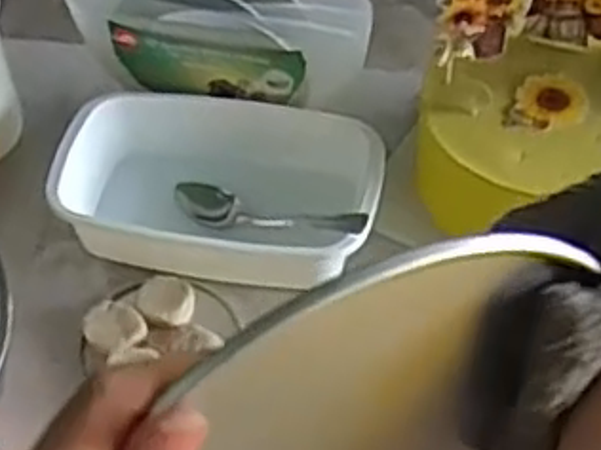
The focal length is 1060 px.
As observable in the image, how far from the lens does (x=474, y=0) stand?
73.7 centimetres

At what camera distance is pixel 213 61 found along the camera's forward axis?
31.09 inches

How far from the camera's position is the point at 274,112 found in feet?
2.673

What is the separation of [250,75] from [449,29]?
14.8cm

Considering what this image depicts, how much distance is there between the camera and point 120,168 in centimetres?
81.7

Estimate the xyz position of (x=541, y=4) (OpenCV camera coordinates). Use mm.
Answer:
(169, -156, 775)

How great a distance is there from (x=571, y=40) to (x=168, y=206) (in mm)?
320

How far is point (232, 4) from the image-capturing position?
774mm

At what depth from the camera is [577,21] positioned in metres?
0.769

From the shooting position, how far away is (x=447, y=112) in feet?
2.430

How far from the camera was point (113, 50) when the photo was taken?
795 millimetres

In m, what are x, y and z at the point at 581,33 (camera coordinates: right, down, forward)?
(0.196, -0.135, 0.773)

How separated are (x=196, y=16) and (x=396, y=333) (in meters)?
0.549

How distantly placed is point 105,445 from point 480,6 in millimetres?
576

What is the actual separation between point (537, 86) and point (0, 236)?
1.346ft

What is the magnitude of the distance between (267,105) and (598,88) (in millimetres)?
237

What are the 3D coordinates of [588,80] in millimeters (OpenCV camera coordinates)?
(198, -99, 758)

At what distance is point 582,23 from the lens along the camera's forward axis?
30.23 inches
